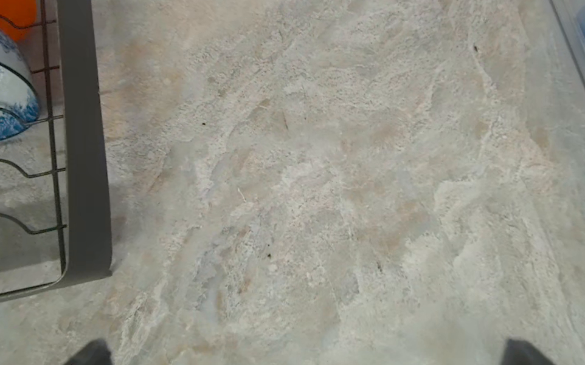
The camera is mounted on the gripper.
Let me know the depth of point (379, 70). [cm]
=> about 32.3 cm
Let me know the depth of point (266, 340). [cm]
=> about 29.7 cm
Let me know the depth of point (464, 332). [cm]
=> about 29.5 cm
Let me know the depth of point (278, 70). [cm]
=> about 32.4 cm
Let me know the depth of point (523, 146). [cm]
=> about 31.3 cm
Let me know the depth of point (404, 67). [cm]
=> about 32.3 cm
